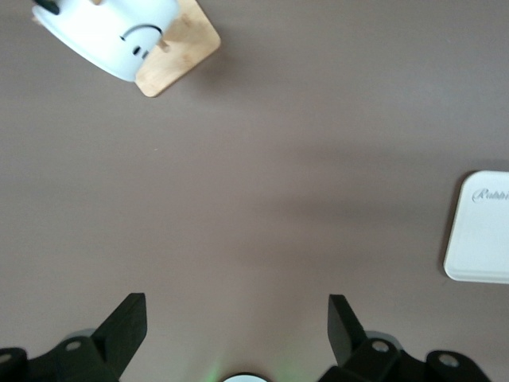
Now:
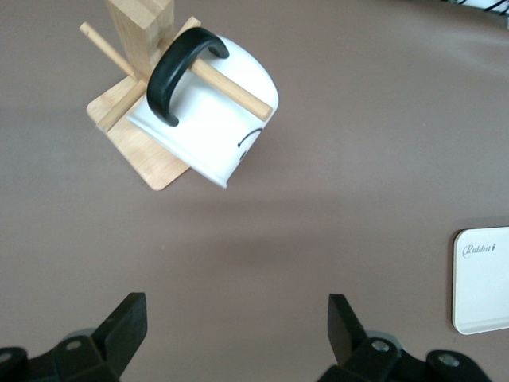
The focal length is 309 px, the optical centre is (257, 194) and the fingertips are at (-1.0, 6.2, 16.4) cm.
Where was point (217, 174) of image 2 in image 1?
[109, 66]
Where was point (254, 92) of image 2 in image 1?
out of view
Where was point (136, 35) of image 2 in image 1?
out of view
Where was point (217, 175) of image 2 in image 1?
[110, 68]
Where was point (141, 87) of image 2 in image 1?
out of view
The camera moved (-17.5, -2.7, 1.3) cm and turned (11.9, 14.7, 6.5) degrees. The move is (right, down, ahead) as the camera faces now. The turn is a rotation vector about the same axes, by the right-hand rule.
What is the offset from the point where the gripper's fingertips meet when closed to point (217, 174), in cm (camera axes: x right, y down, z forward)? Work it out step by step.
Match in image 1: (109, 66)
Lens distortion: small
Corrected for the turn = (109, 66) rotated by (-11.9, -14.7, -6.5) degrees = (-3, 144)
Parallax in x = -3 - 217 = -220 px
Pixels from centre = -3 - 257 = -260 px
Depth = (focal length * move right - pixels from centre * move ahead) / parallax = (309 * (-17.5) - (-260) * 1.3) / (-220) = (-5407.5 - (-338)) / (-220) = -5069.5 / (-220) = 23.0 cm
Right of the camera = (x - centre x) * depth / focal length = (217 - 257) * 23.0 / 309 = -3.0 cm
Down from the camera = (y - centre y) * depth / focal length = (174 - 194) * 23.0 / 309 = -1.5 cm
Offset = (right, down, depth) - fingertips = (-3.0, -1.5, 23.0) - (-1.0, 6.2, 16.4) = (-2.0, -7.7, 6.6) cm
Would closing now pinch that exact spot? no
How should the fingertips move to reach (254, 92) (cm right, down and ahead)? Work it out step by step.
Match in image 1: out of view, so can't triangulate
Estimated depth ≈ 21.4 cm
Right of the camera = (x - centre x) * depth / focal length = (254 - 257) * 21.4 / 309 = -0.2 cm
Down from the camera = (y - centre y) * depth / focal length = (92 - 194) * 21.4 / 309 = -7.1 cm
Offset = (right, down, depth) - fingertips = (-0.2, -7.1, 21.4) - (-1.0, 6.2, 16.4) = (0.8, -13.3, 5.0) cm
Would closing now pinch that exact spot? no
